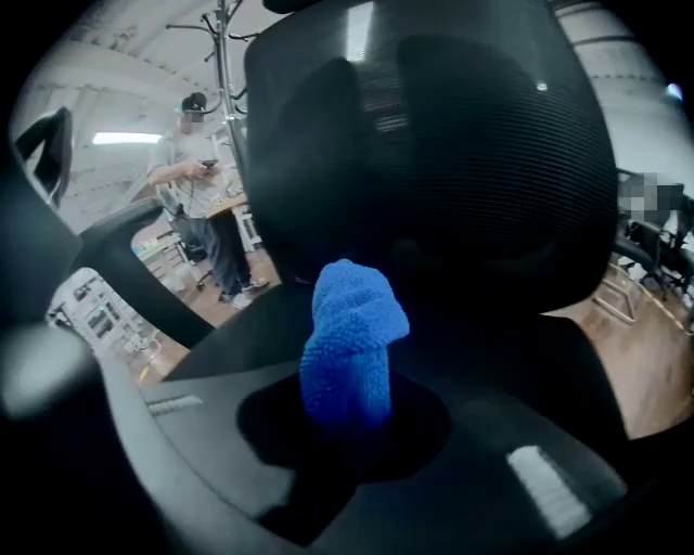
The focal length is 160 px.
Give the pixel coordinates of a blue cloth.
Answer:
(350, 341)

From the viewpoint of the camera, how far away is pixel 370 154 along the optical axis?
0.411 ft

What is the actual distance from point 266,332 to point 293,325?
0.038 m

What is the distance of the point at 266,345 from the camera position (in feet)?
0.576

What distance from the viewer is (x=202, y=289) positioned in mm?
1639

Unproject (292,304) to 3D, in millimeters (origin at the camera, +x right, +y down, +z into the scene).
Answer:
(-85, 42, 236)

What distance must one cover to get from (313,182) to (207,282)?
2.471 m

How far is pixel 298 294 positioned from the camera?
0.838ft

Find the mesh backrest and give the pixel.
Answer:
(435, 140)

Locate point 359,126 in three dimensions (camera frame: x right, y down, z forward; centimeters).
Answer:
(0.9, -13.4, 11.7)

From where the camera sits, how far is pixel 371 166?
13.1cm

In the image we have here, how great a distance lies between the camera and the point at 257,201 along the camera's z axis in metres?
0.211

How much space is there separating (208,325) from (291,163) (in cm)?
29.0

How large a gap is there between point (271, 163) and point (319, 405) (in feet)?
0.800

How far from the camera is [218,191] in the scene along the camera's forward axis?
75.3 centimetres

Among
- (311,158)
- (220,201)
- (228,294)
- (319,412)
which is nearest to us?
(319,412)

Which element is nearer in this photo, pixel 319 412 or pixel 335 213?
pixel 319 412

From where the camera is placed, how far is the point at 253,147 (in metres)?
0.175

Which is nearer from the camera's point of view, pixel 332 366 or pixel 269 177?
pixel 332 366
